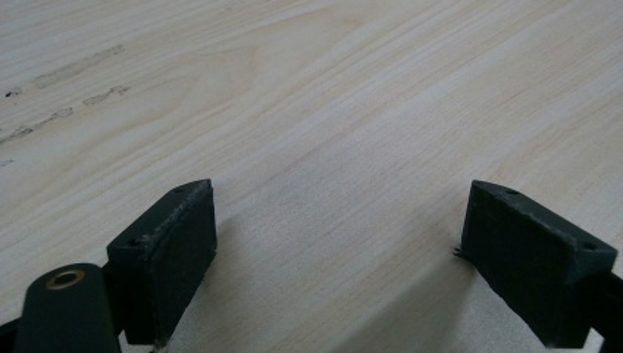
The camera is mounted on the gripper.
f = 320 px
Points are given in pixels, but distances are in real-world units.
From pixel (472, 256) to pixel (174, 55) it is 6.0 in.
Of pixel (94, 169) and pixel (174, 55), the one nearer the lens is pixel (94, 169).
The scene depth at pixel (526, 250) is 2.7 in.
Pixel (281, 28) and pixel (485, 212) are 5.0 in apart.
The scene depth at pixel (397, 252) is 4.3 in.
